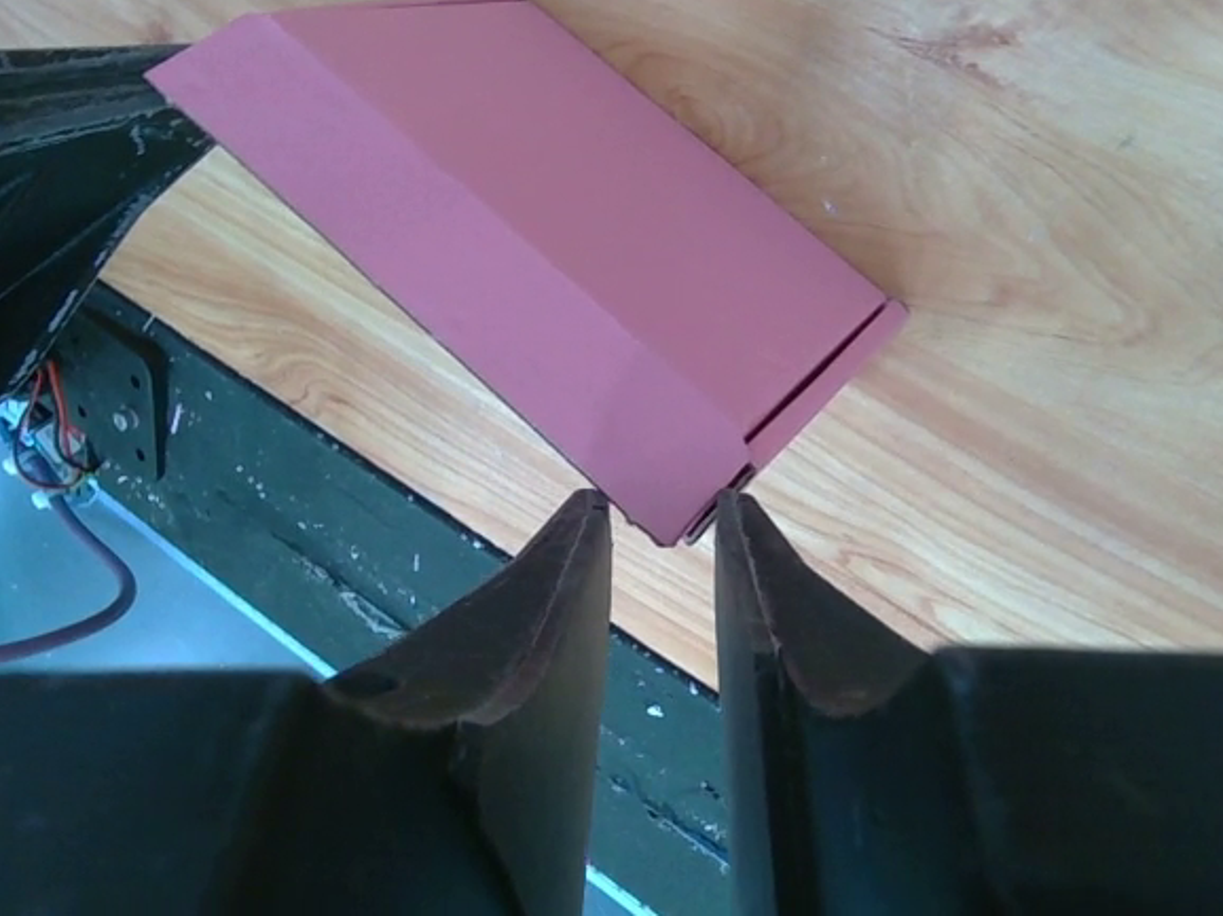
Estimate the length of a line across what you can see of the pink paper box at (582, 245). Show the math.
Real size ~ 12.0 cm
Endpoints: (323, 9), (792, 436)
Size in the image = sqrt((792 - 323)**2 + (436 - 9)**2) = 634 px
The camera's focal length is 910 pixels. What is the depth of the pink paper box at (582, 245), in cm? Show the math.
Depth = focal length * real size / size in the image = 910 * 12.0 / 634 = 17.2 cm
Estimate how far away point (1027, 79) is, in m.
0.180
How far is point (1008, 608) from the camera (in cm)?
22.8
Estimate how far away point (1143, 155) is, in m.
0.175
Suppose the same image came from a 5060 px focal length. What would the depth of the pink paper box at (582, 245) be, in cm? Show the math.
Depth = focal length * real size / size in the image = 5060 * 12.0 / 634 = 95.8 cm
